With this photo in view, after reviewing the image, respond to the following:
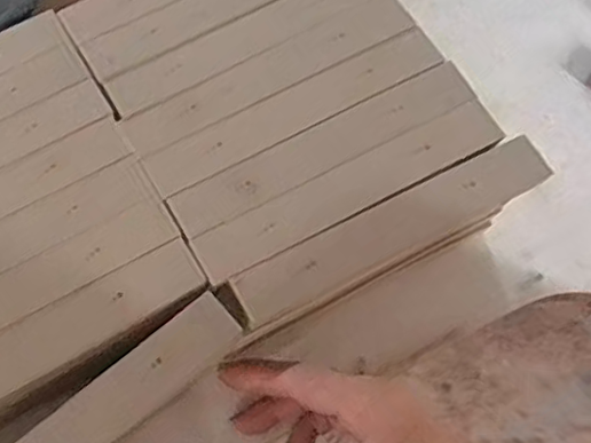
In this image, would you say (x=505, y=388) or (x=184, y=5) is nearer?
(x=184, y=5)

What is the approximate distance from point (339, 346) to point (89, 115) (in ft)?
0.64

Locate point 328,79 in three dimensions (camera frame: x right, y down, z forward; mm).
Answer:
(15, -77, 392)

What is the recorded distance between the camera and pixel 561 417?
1.53 metres

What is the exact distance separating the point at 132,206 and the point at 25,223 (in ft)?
0.18

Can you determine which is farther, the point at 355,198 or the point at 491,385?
the point at 491,385

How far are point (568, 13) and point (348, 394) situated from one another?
34.0 cm

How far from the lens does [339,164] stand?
1.225 ft

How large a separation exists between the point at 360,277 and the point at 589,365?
1.37 m

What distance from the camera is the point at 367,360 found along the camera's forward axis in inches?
16.41

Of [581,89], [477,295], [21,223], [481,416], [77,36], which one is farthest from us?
[481,416]

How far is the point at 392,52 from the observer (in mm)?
398

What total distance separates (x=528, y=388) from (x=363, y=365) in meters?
1.23

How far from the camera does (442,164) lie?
381 mm

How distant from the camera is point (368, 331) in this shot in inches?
16.66

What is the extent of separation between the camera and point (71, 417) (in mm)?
304

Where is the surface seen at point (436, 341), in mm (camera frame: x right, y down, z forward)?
(80, 72, 431)

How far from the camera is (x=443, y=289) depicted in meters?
0.44

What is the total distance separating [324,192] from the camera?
14.39 inches

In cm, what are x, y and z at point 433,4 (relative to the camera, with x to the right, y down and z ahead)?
(9.1, -15.0, 51.6)

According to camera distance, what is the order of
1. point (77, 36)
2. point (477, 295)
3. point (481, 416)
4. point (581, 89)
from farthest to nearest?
point (481, 416)
point (581, 89)
point (477, 295)
point (77, 36)

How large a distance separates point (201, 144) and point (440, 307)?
178 millimetres

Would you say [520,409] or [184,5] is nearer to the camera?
[184,5]
